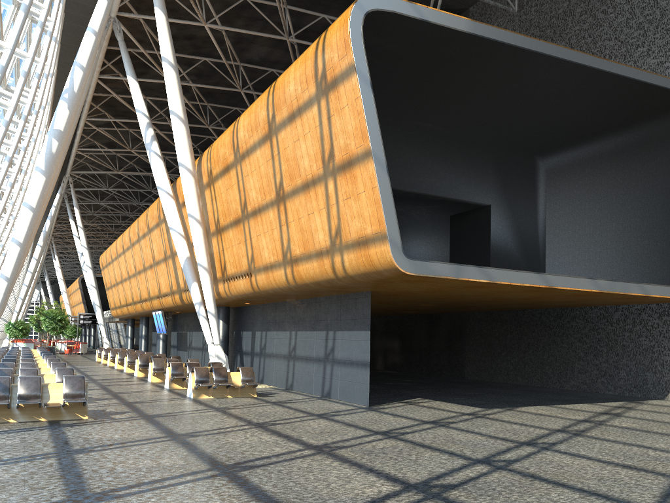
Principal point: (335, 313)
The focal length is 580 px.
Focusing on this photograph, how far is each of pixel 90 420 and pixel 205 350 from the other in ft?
56.3

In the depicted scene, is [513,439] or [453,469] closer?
[453,469]

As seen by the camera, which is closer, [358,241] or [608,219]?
[358,241]

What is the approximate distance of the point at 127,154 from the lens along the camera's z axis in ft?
160

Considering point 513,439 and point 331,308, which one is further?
point 331,308

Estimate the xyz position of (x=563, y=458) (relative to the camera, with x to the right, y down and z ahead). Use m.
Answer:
(3.51, 2.20, 8.84)

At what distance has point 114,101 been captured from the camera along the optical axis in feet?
124

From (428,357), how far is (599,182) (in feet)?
42.6

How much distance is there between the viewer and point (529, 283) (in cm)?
1290

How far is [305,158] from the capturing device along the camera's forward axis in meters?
13.3

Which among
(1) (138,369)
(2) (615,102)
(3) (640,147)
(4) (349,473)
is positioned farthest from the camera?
(1) (138,369)

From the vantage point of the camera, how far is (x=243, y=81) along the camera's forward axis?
36250 mm

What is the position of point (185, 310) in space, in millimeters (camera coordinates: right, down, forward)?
(-7660, -175, 29554)

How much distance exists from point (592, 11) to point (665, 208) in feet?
30.8

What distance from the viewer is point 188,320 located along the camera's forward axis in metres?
32.0

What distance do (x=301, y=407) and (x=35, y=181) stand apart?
423 inches

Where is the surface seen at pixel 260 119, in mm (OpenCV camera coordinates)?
(-1919, -5024, 14903)

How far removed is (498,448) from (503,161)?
1389cm

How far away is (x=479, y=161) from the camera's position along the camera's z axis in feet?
65.9

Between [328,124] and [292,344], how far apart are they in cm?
904

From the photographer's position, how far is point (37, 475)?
23.1 ft

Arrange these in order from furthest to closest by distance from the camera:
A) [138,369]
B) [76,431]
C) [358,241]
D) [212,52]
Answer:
[212,52] > [138,369] > [358,241] > [76,431]

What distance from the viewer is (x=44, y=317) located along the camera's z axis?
47877 millimetres
